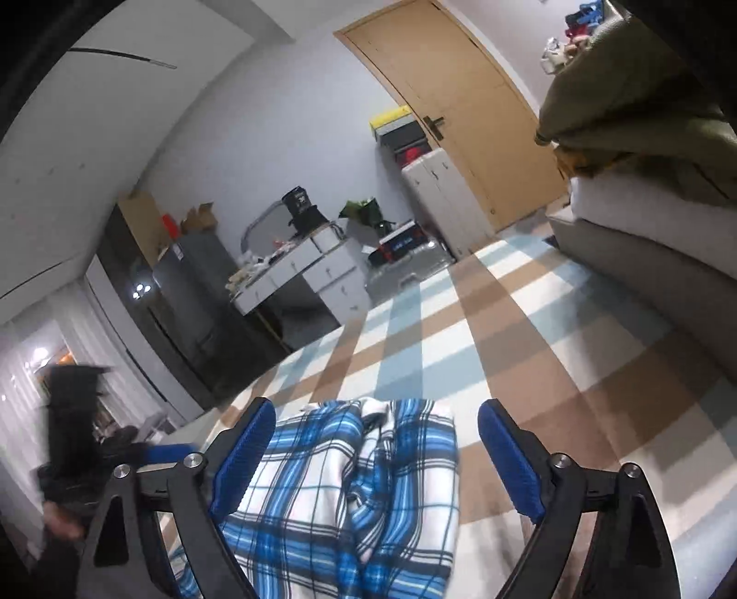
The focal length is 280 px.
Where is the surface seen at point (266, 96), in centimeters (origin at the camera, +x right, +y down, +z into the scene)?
(-81.6, -161.8, 149.1)

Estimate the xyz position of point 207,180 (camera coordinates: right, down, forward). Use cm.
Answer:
(-137.1, -110.1, 179.8)

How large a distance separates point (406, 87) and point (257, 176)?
1222 mm

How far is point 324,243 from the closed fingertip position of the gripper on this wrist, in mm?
1536

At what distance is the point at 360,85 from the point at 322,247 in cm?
118.8

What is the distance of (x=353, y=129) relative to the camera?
5.198ft

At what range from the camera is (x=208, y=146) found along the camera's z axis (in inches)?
65.80

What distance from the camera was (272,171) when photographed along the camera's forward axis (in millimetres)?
1741

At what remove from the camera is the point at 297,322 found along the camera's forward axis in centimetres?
192.4

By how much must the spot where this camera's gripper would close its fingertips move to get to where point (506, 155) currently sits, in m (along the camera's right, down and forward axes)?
(0.861, -1.113, 1.402)

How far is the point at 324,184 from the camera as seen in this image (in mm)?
1757

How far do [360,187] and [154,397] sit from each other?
271.2 centimetres

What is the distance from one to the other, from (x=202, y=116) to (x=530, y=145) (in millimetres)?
2532

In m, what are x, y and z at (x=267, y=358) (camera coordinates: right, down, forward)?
(-0.782, 0.291, 1.895)

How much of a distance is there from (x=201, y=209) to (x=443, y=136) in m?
1.920

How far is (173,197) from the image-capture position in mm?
1864

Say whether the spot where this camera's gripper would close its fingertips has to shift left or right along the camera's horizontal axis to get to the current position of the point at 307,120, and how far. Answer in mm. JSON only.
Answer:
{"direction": "left", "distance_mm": 490}

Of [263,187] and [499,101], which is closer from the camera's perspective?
[499,101]

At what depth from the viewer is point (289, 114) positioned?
155.5 cm

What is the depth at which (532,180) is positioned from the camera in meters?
1.571

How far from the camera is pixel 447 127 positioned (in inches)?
59.35

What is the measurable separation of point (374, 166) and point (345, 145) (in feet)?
0.827
